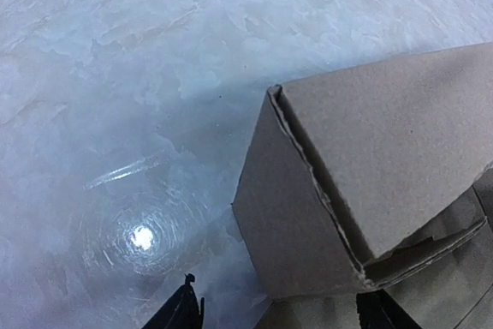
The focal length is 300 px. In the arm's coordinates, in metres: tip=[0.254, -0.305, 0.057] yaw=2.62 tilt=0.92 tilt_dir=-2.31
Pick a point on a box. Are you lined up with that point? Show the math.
Box: pixel (364, 153)
Going straight down, the gripper lands at: (251, 292)
Gap right in the image ≈ 0.012 m
Gap up in the image ≈ 0.036 m
Image right, in the arm's axes = (cos(yaw), sin(yaw)) = (cos(2.62), sin(2.62)) = (-0.867, 0.498)
Image up, in the arm's axes = (-sin(yaw), cos(yaw)) = (-0.498, -0.867)
Move = gap right × image right + gap up × image up = 0.012 × (-0.867, 0.498) + 0.036 × (-0.498, -0.867) = (-0.028, -0.025) m
Target = tip + move = (0.254, -0.305) + (-0.028, -0.025) = (0.226, -0.330) m
Length of the move = √((-0.028)² + (-0.025)²) = 0.038 m
Lined up (within 0.02 m)? 0.038 ≥ 0.02, so no
